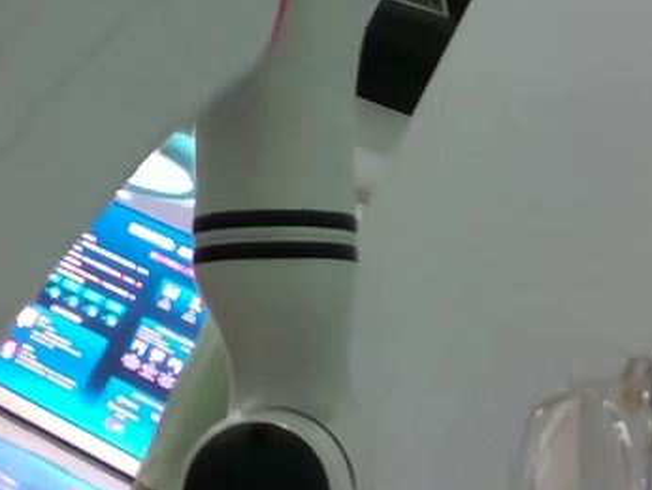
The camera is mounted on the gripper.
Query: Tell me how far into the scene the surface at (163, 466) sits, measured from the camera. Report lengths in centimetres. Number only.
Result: 209.2
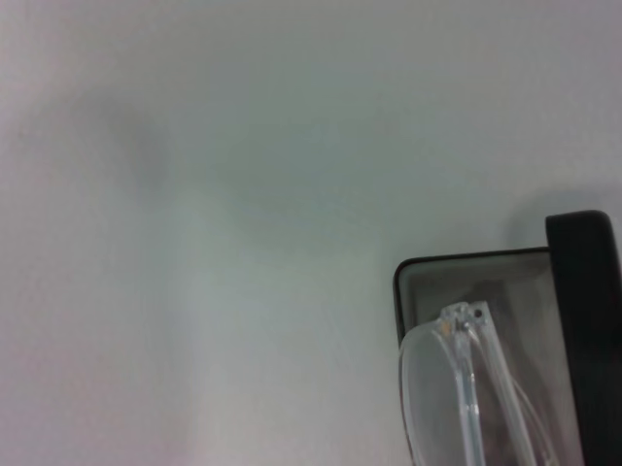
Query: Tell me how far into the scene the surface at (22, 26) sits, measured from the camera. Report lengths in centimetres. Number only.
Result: 27.3
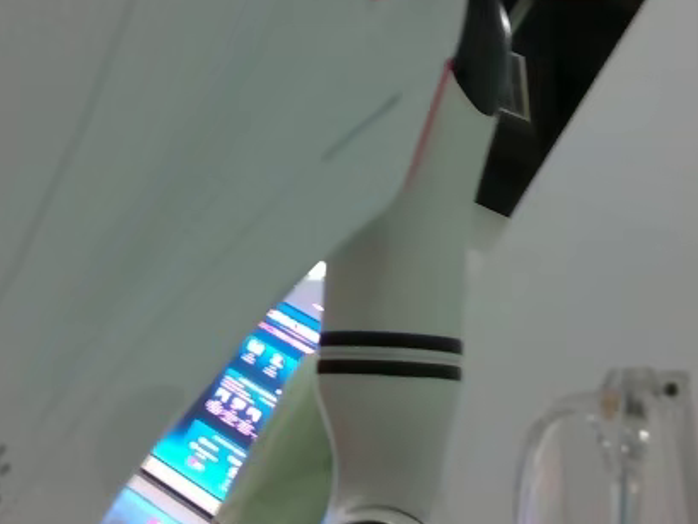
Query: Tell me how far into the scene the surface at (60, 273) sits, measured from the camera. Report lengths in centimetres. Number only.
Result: 23.1
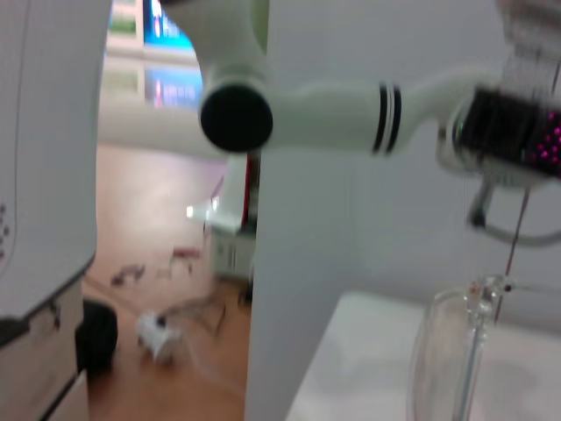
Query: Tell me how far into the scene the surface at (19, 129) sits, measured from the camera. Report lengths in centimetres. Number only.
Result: 23.2
